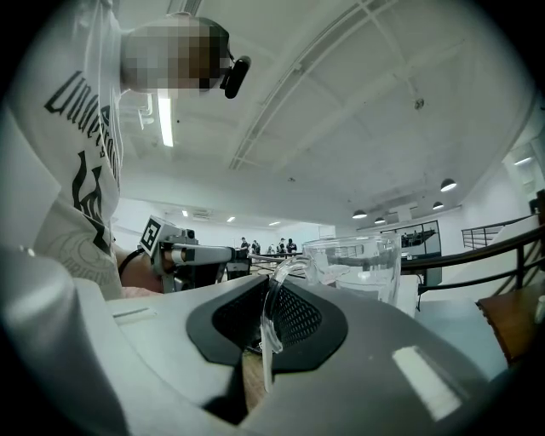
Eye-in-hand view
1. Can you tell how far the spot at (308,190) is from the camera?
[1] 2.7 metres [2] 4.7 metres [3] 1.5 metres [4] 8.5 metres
2
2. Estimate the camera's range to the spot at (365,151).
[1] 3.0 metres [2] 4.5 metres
1
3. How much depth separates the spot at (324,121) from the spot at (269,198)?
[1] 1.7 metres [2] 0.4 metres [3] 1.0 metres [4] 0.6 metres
1
